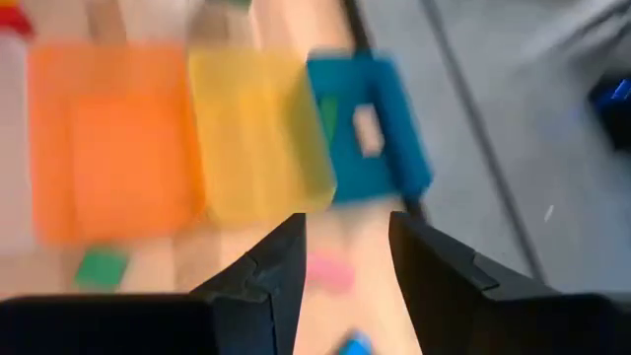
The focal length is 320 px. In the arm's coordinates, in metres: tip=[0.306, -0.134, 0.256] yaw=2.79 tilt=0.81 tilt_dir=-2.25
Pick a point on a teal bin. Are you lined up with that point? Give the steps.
Teal bin: at (349, 176)
Spot straight below the gripper: (246, 284)
Offset right in the picture ≈ 0.120 m
Offset up in the picture ≈ 0.139 m
Picture right, in the arm's axes = (cos(yaw), sin(yaw)) = (cos(2.79), sin(2.79)) = (-0.939, 0.344)
Picture up, in the arm's axes = (-sin(yaw), cos(yaw)) = (-0.344, -0.939)
Move = offset right × picture right + offset up × picture up = 0.120 × (-0.939, 0.344) + 0.139 × (-0.344, -0.939) = (-0.160, -0.089) m
Goal = tip + move = (0.306, -0.134) + (-0.160, -0.089) = (0.146, -0.223) m
Length of the move = √((-0.160)² + (-0.089)²) = 0.183 m
Lined up (within 0.02 m)? 0.183 ≥ 0.02, so no
